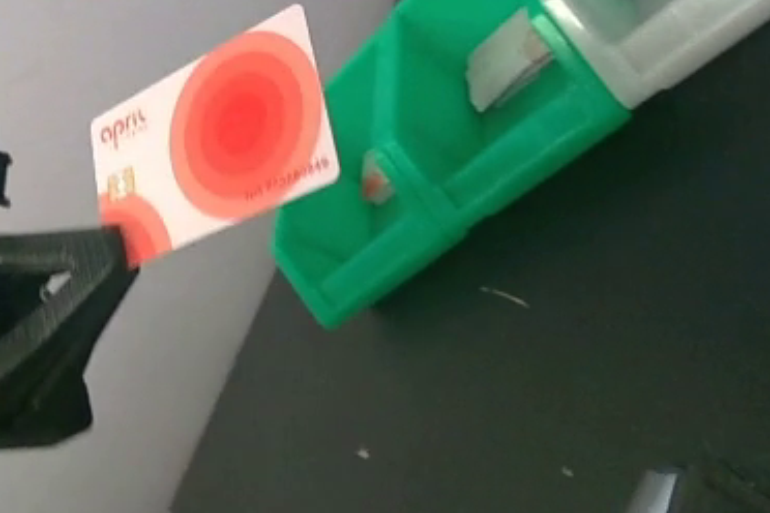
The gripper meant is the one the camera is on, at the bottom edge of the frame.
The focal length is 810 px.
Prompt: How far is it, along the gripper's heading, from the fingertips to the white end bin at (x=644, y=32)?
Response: 304 mm

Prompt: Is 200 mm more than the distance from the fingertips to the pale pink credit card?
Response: yes

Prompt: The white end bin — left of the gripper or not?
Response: no

